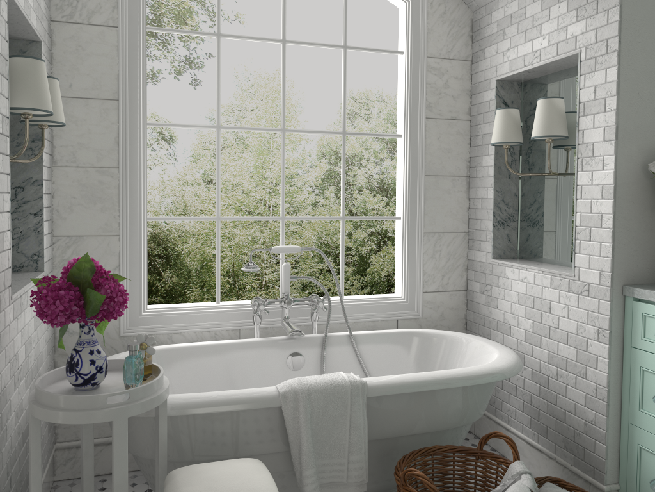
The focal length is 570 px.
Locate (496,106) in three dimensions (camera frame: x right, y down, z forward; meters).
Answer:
(1.03, -0.70, 3.44)

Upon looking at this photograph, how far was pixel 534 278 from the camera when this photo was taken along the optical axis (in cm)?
310

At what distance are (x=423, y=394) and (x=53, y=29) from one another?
2.58m

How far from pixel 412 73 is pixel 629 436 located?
7.56 ft

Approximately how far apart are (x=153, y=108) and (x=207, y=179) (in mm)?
1227

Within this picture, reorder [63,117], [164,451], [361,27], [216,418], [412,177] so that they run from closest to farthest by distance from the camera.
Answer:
[164,451] < [216,418] < [63,117] < [412,177] < [361,27]

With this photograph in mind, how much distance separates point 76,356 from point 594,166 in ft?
7.74

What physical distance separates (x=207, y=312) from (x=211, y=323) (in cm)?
6

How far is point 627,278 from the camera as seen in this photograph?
2.62 meters

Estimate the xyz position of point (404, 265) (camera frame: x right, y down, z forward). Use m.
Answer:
(0.49, 0.28, 3.60)

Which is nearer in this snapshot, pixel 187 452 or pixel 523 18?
pixel 187 452

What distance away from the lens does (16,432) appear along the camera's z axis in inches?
84.0

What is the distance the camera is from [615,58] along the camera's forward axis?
8.41 ft

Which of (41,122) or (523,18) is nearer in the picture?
(41,122)

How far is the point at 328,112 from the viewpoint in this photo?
872cm

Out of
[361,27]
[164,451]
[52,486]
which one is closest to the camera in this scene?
[164,451]

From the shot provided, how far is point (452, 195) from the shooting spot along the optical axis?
369 cm

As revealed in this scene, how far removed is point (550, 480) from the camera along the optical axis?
8.55ft

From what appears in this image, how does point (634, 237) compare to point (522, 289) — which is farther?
point (522, 289)

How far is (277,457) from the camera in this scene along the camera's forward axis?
2.38 m

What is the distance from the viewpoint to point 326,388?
2.27 m

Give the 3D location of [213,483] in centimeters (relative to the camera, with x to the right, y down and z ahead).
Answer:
(-37, 85, 184)

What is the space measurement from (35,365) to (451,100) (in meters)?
2.77
